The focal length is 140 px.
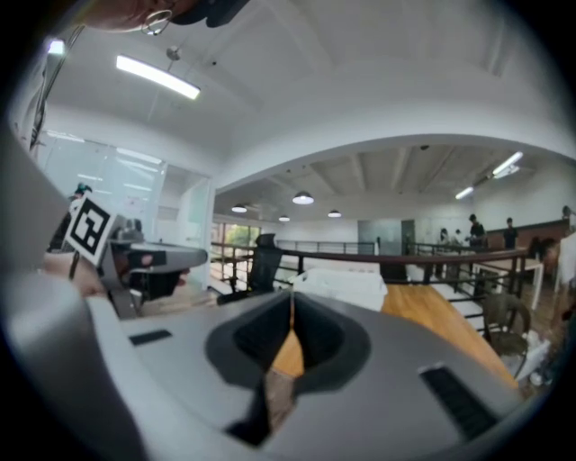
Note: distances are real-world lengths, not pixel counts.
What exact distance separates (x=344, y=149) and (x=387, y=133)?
1.618 feet

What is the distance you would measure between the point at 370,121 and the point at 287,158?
1118 millimetres

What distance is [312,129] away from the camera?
1552 millimetres

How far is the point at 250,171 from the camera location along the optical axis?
2.129m

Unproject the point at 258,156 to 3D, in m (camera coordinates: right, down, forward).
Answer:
(-0.540, -1.205, 2.083)

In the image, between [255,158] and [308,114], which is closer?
[308,114]

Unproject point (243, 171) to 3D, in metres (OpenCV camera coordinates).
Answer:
(-0.858, -1.019, 2.264)

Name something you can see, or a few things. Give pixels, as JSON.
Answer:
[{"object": "basket", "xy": [342, 286]}]

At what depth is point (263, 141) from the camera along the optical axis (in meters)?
2.090

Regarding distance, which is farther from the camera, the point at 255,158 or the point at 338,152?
the point at 255,158

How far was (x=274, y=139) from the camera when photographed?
1.942 metres

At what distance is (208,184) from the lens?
102.75 inches

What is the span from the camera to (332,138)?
1373 millimetres

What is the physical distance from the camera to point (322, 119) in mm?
1486

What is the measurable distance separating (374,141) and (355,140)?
0.692 feet

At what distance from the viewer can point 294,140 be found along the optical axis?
169.1 centimetres

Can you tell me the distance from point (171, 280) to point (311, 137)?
6.274 ft
